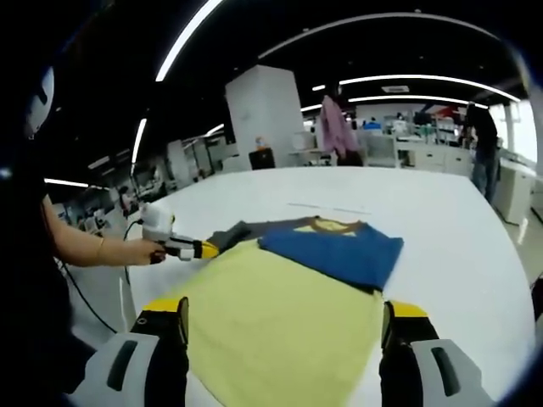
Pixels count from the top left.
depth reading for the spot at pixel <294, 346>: 179 mm
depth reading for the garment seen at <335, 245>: 346 mm
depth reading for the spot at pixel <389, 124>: 4542 mm
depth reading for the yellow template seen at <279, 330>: 207 mm
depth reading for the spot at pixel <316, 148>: 2540 mm
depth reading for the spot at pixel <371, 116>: 4849 mm
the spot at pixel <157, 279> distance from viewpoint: 353 mm
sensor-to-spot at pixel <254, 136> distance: 3048 mm
